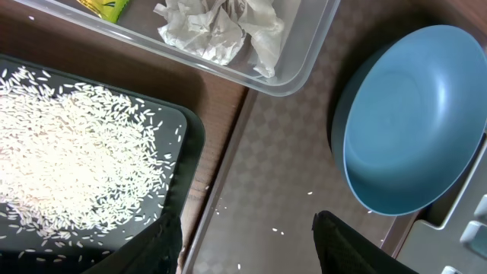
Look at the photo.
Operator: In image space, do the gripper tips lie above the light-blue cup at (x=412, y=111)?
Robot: no
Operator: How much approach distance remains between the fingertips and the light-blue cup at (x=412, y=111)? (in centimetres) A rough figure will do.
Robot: 22
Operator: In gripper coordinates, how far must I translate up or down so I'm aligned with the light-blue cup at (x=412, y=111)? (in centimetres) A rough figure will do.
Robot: down 3
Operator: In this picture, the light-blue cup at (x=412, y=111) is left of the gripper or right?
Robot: right
